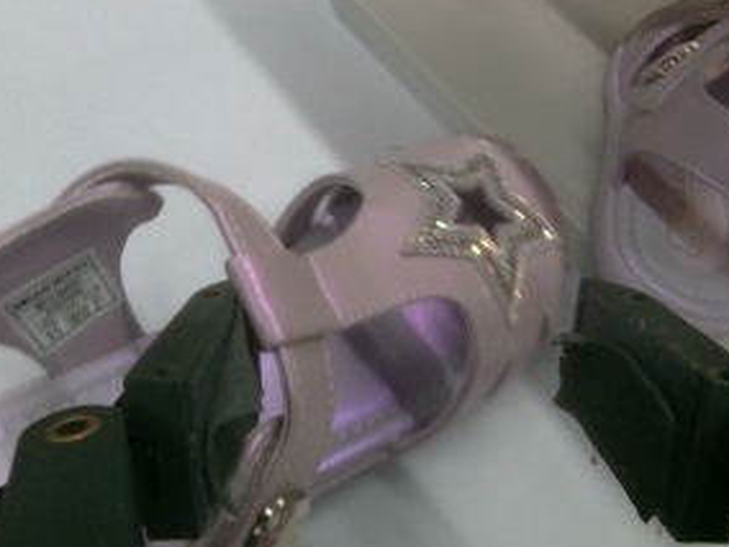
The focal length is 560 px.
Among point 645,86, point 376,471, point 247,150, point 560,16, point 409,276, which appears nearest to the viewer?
point 409,276

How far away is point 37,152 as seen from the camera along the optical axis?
0.170m

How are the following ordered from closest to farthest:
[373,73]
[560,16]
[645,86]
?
[645,86] → [373,73] → [560,16]

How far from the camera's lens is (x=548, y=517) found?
0.149 metres

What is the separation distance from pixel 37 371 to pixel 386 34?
6.80 inches

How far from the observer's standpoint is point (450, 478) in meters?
0.148

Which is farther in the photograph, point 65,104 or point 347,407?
point 65,104

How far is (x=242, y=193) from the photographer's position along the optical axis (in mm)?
179

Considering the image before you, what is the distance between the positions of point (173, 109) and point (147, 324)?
0.268 ft

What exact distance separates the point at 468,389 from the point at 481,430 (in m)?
0.030

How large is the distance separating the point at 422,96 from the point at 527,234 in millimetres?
105

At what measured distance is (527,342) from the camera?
0.136 m

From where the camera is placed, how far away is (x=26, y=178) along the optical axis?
164 mm

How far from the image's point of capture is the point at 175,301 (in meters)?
0.155

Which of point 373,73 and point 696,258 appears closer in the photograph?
point 696,258

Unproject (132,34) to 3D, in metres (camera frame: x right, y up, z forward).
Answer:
(-0.085, 0.088, 0.204)

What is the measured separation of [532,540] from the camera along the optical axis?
0.145 m

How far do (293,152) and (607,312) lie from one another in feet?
0.428

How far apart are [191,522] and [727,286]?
17.0cm

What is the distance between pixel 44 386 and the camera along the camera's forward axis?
11.3cm

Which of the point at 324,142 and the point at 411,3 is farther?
the point at 411,3

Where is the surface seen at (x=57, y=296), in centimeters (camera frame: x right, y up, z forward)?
(-5.4, -0.4, 9.8)

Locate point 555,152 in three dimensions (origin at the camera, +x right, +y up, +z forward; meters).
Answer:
(0.074, 0.047, 0.216)
